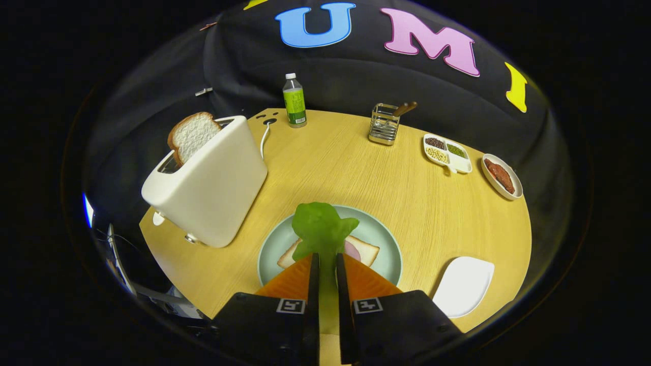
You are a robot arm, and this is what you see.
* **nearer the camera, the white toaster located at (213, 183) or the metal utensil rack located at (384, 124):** The white toaster
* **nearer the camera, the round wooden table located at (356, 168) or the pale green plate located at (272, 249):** The pale green plate
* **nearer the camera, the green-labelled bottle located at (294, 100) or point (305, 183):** Point (305, 183)
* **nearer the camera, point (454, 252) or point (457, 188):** Point (454, 252)
